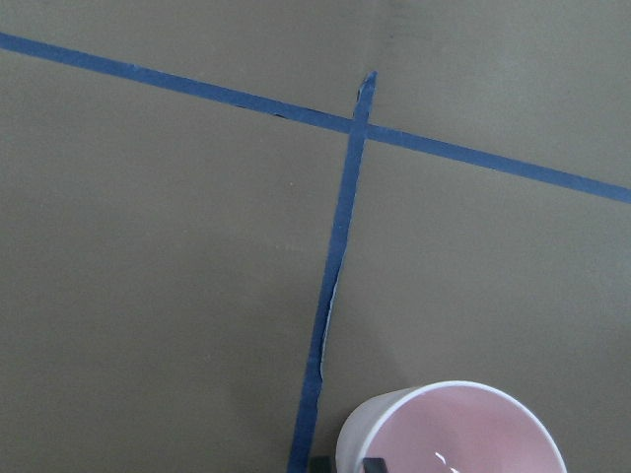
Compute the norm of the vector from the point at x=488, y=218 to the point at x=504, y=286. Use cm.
About 4 centimetres
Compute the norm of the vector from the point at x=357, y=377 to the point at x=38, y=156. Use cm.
About 21 centimetres
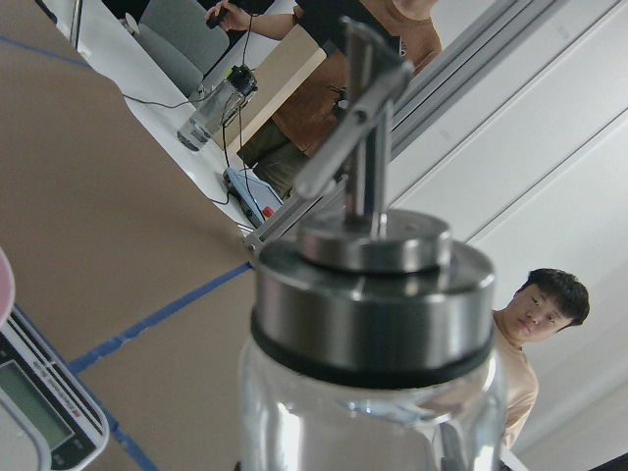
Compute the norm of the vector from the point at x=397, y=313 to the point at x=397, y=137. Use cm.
About 47 centimetres
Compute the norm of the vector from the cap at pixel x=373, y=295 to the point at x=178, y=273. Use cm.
About 37 centimetres
